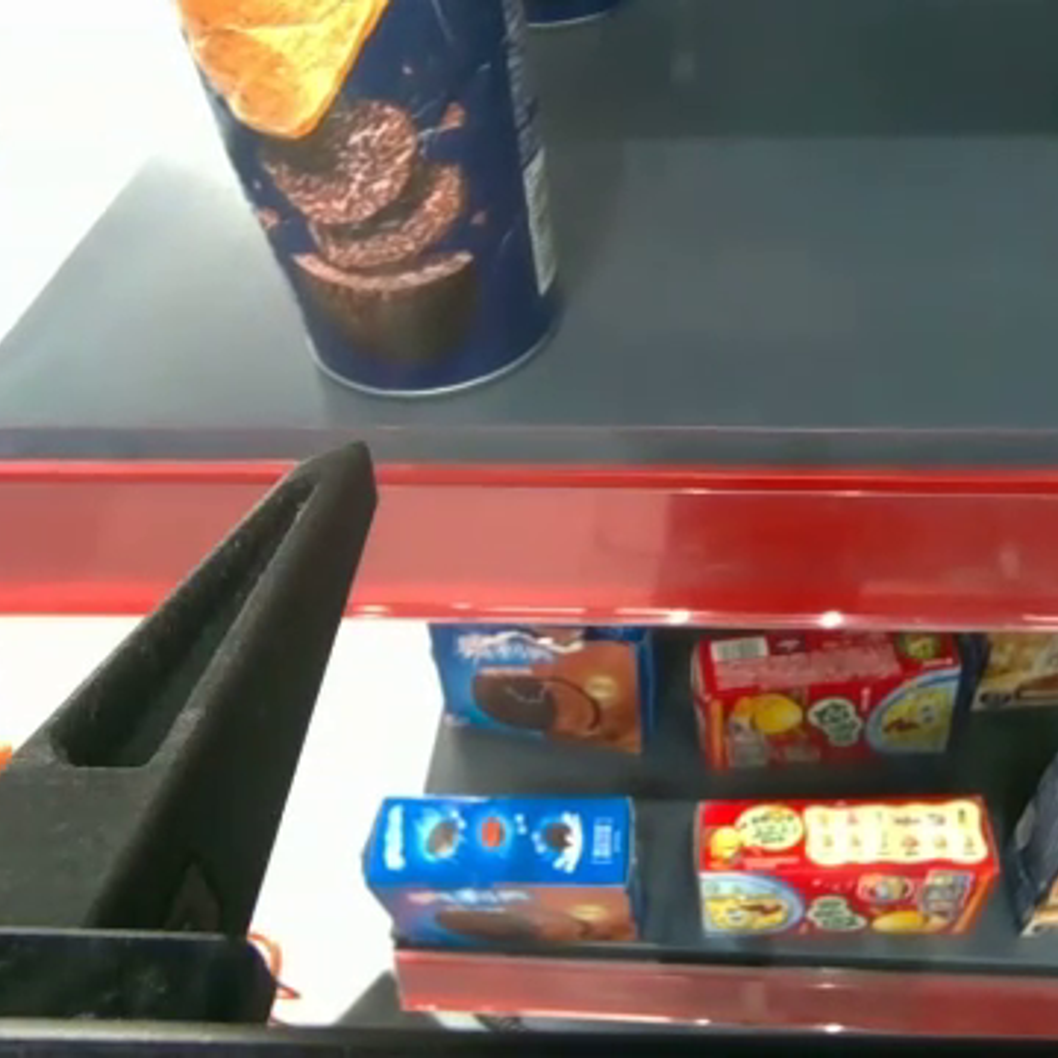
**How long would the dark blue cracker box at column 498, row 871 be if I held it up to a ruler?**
0.134m

